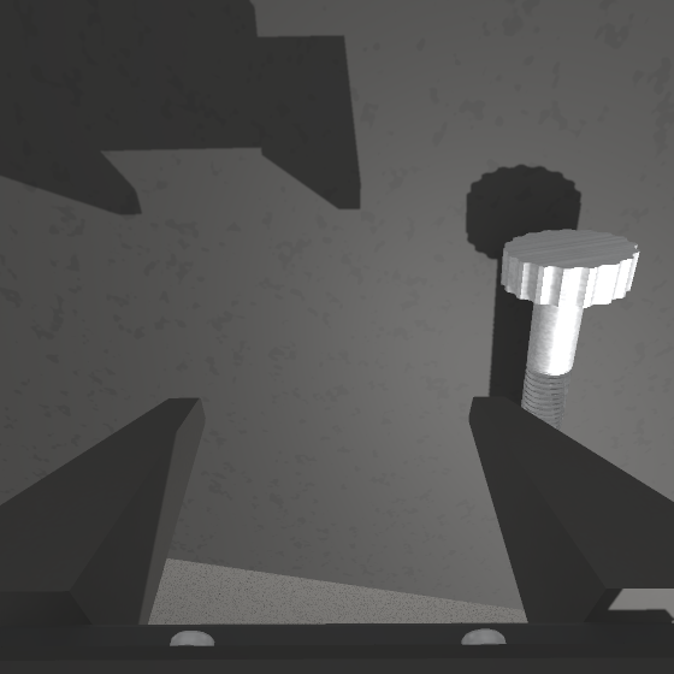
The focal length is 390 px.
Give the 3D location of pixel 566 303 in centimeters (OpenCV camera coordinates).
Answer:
(7.0, -1.0, 11.9)

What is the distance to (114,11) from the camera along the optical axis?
0.363 feet

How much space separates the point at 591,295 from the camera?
116 mm

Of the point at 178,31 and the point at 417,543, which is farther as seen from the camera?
the point at 417,543

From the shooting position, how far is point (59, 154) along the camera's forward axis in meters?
0.128

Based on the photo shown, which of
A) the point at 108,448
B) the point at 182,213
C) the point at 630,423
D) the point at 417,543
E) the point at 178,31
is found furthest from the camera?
the point at 417,543

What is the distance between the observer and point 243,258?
0.147 meters

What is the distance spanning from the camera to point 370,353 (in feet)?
0.556

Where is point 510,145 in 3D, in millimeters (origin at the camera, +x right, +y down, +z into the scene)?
(58, -64, 130)

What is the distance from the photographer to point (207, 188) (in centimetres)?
13.5

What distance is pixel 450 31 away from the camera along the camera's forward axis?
11.5cm

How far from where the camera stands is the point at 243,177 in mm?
133

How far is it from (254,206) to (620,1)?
12.3 cm

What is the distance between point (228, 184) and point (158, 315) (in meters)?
0.060

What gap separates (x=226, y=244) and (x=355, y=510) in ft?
0.529

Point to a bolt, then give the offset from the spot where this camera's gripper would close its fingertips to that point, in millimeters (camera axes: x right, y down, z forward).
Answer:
(562,282), offset (67, -34, 17)

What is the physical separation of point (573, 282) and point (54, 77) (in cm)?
16.6
